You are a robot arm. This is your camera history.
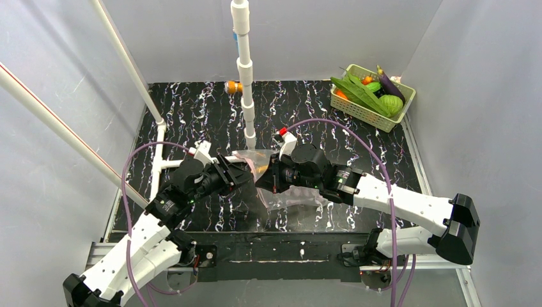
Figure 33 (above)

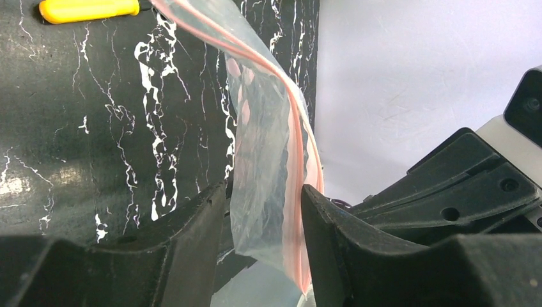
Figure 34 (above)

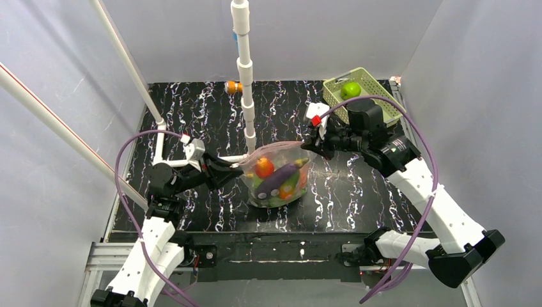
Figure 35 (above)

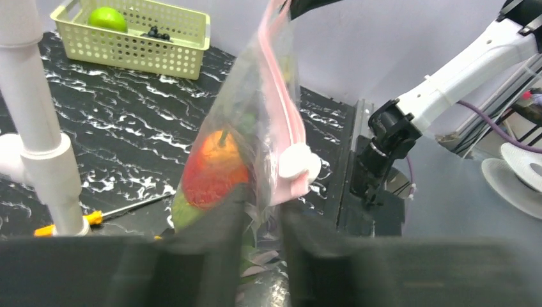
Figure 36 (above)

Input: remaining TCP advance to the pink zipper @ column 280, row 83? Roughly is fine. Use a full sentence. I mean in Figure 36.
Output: The pink zipper @ column 280, row 83 lies ahead of the gripper tips, along the gripper axis, by 31 mm.
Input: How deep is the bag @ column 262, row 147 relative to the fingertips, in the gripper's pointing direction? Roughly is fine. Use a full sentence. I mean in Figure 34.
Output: The along-axis distance from the fingertips to the bag @ column 262, row 147 works out to 19 mm.
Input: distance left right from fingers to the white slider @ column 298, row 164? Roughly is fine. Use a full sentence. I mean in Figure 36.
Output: The left/right gap between the gripper fingers and the white slider @ column 298, row 164 measures 14 mm to the right.
